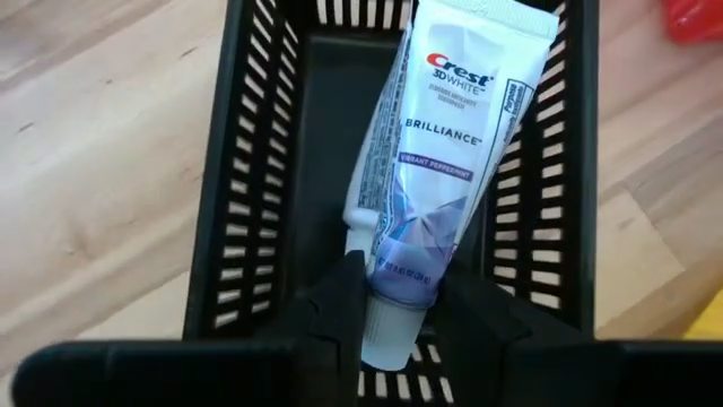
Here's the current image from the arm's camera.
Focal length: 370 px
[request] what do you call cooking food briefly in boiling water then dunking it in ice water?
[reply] Blanching.
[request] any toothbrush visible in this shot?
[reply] No, none visible.
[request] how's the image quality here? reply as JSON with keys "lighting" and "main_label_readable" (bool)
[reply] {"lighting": "bright", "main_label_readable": true}
[request] Can you tell if point x=90, y=45 is more than 0.074 m away from the camera? (yes/no)
[reply] yes
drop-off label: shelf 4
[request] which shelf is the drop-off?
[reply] The drop-off is shelf 4.
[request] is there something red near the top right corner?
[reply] Yes, partly in view.
